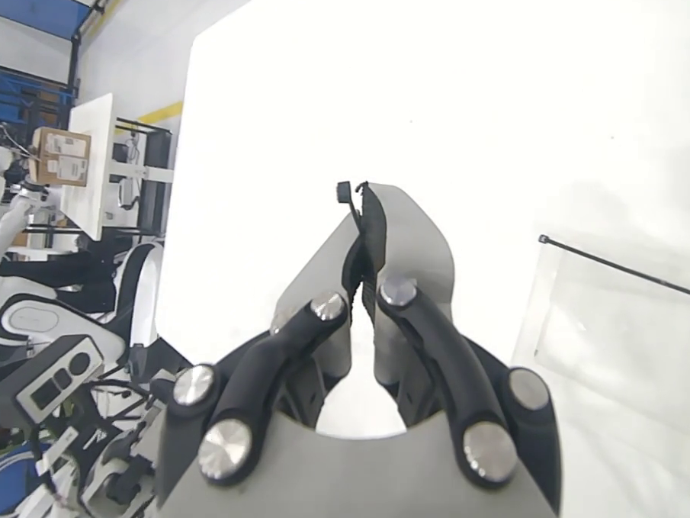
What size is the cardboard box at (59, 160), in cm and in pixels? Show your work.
Real span ≈ 23.2 cm
Edge pixels: (57, 185), (62, 129)
Apparent span = √((62 − 57)² + (185 − 129)²) = 56 px
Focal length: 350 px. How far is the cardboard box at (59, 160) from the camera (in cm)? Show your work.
Distance = focal length × real span / apparent span = 350 × 23.2 / 56 = 145.0 cm
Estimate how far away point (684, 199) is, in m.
0.190
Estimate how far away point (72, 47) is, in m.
4.482
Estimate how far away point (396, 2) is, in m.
0.333
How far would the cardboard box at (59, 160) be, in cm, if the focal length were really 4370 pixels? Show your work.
Distance = focal length × real span / apparent span = 4370 × 23.2 / 56 = 1810.4 cm
